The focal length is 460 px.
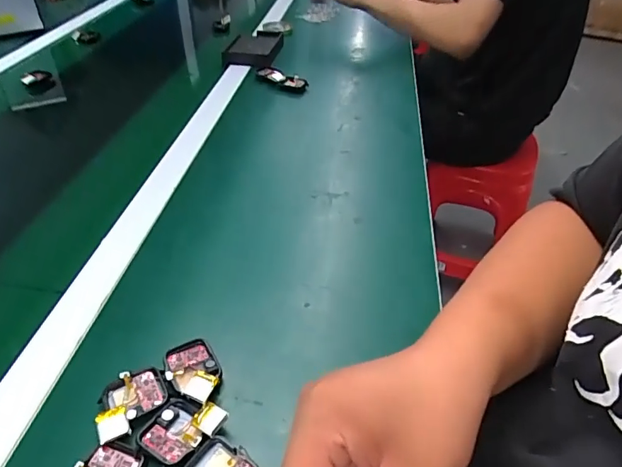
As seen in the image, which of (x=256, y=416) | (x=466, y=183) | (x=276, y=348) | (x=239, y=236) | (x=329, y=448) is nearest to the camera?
(x=329, y=448)

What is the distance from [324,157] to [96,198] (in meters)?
0.712

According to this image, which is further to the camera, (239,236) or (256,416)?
(239,236)

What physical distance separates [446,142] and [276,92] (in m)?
0.504

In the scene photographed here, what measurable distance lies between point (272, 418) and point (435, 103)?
927mm

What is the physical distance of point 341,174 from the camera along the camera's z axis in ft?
1.917

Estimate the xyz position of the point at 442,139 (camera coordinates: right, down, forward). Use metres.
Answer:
(0.310, -0.222, 1.095)

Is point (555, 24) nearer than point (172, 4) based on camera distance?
Yes

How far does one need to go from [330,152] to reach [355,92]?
0.203 metres

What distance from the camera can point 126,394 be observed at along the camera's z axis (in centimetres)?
33.7

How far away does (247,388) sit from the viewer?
35.6cm

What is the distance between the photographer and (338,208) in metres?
0.528

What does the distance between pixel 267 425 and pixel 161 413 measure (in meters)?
0.075

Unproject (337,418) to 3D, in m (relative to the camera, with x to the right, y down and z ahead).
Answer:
(0.012, 0.087, 0.218)

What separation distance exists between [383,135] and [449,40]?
0.399 meters

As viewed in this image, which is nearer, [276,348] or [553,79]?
[276,348]

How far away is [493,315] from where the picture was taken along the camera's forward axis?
282mm

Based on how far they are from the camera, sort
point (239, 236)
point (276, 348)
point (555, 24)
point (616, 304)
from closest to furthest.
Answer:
point (616, 304), point (276, 348), point (239, 236), point (555, 24)

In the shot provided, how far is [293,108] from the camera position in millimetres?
712

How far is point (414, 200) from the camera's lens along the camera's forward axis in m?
0.523

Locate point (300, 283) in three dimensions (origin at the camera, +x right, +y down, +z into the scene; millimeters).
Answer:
(-10, 47, 438)

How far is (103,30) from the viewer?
1.293m

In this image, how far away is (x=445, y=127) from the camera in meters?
1.087
